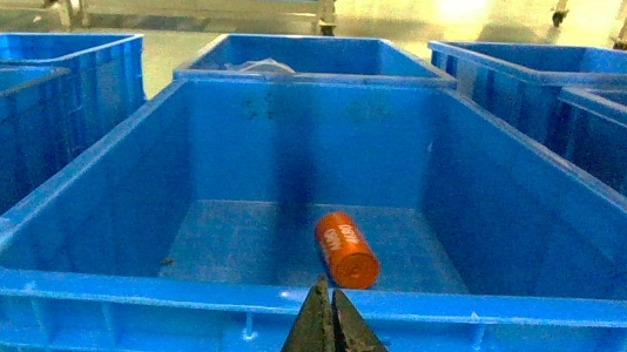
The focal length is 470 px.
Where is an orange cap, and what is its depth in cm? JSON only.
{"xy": [345, 250], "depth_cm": 43.5}
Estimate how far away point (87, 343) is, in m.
0.18
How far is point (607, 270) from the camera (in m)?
0.25
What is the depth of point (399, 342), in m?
0.17
